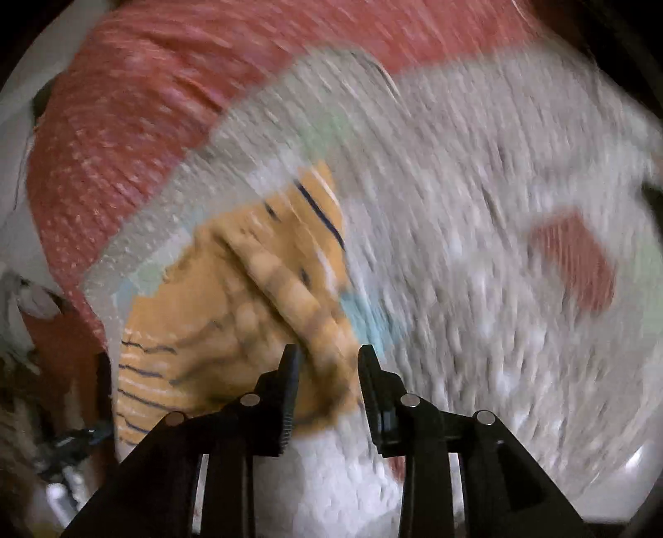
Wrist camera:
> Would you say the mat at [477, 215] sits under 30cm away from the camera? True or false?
true
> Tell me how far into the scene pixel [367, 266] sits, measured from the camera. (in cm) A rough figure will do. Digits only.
21
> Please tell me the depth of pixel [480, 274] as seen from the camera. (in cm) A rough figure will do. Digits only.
15
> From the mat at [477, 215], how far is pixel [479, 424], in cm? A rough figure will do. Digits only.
15
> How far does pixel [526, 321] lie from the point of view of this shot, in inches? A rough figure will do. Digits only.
5
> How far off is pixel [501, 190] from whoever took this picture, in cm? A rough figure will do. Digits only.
16
